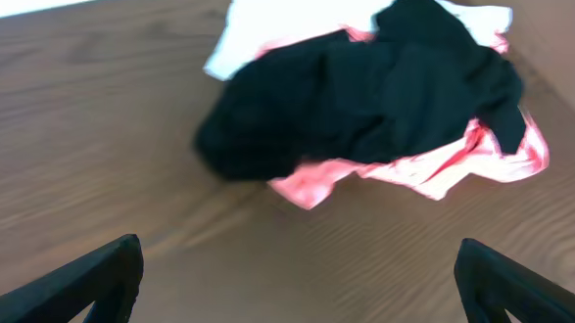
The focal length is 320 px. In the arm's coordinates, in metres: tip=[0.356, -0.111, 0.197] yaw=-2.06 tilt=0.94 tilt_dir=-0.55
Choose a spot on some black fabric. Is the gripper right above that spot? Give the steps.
Black fabric: at (372, 102)
Going straight down, the gripper lands at: (279, 303)
Error right in the picture ≈ 0.067 m
Error up in the picture ≈ 0.142 m
Picture right, in the arm's axes = (cos(yaw), sin(yaw)) = (cos(-2.06), sin(-2.06)) = (-0.470, -0.883)
Picture up, in the arm's axes = (-sin(yaw), cos(yaw)) = (0.883, -0.470)
Move = error right × picture right + error up × picture up = 0.067 × (-0.470, -0.883) + 0.142 × (0.883, -0.470) = (0.094, -0.126) m
Goal = tip + move = (0.356, -0.111) + (0.094, -0.126) = (0.450, -0.237) m
Length of the move = √(0.094² + (-0.126)²) = 0.157 m
Lined up (within 0.02 m)? 0.157 ≥ 0.02, so no
